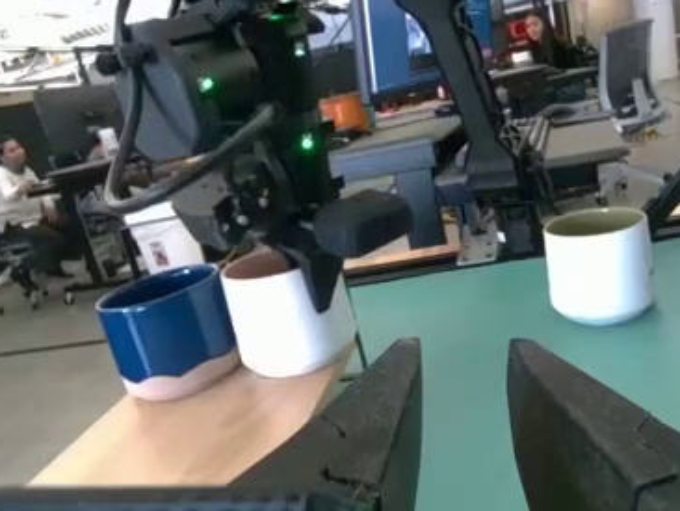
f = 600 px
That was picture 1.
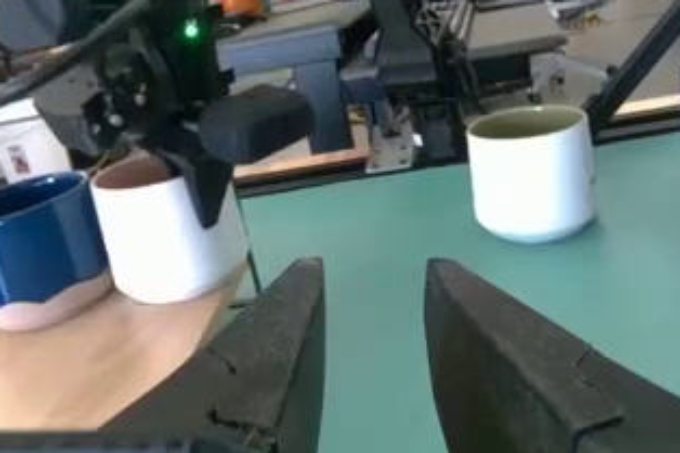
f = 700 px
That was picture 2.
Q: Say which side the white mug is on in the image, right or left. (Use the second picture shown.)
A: right
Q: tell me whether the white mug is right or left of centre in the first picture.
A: right
